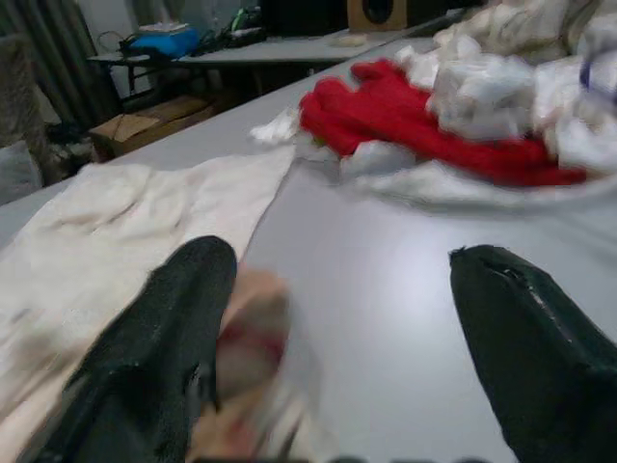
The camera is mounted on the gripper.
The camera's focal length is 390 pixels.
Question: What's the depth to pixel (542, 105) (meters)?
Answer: 0.379 meters or so.

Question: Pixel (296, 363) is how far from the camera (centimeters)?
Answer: Somewhere near 23.2 centimeters.

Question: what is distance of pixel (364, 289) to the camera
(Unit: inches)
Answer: Close to 10.9 inches.

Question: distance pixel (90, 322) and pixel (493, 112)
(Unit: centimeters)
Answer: 36.0 centimeters or so.

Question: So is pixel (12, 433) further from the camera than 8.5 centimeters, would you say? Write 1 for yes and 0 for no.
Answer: 1

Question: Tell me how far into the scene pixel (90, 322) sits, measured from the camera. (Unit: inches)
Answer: Its depth is about 7.6 inches.

